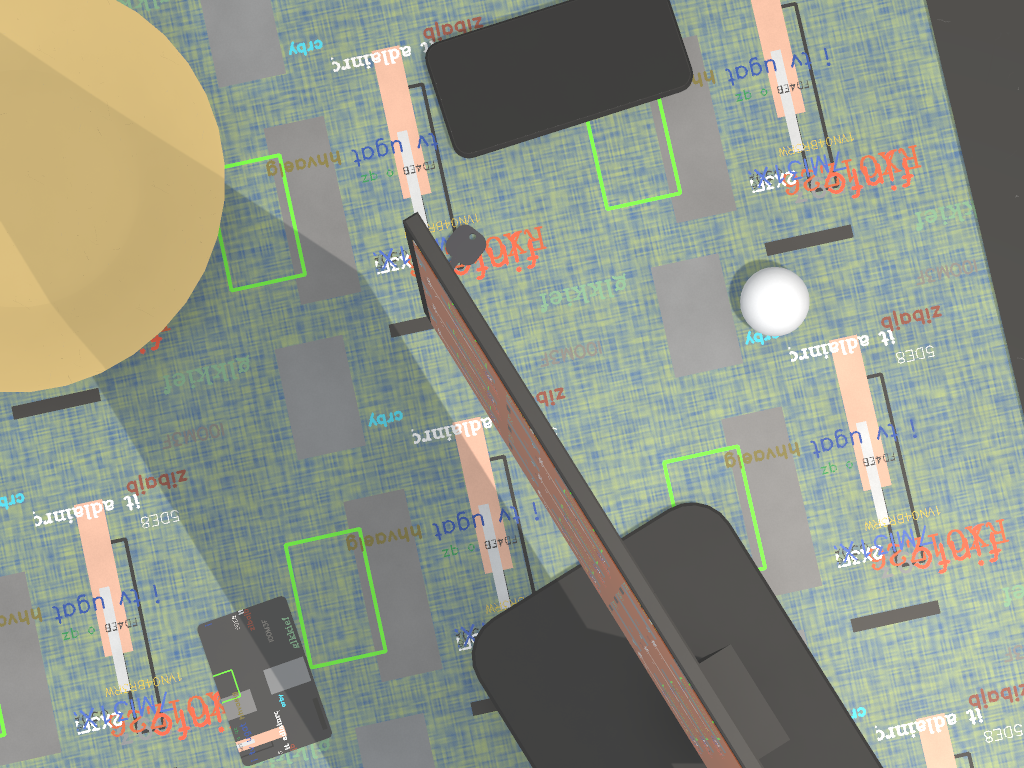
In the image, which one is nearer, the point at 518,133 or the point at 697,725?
the point at 697,725

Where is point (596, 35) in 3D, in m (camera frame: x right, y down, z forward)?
(0.049, -0.203, 1.989)

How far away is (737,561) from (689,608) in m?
0.039

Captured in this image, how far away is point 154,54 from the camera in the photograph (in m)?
1.978

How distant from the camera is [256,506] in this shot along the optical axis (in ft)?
6.462

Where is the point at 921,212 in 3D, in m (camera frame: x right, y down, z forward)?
(0.238, -0.100, 1.986)

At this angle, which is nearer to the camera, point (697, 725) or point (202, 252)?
point (697, 725)

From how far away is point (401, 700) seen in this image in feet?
6.423

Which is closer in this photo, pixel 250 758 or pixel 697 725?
pixel 697 725

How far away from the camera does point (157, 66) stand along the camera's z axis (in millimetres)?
1978

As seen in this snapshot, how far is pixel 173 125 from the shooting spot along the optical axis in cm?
197.9

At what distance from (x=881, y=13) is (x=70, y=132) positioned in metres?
0.479

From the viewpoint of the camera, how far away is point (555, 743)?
1945 mm

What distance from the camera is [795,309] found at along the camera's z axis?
6.380 ft

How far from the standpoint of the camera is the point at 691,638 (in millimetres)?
1951

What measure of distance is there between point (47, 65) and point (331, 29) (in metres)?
0.167

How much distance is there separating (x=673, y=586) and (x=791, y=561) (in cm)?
7.1
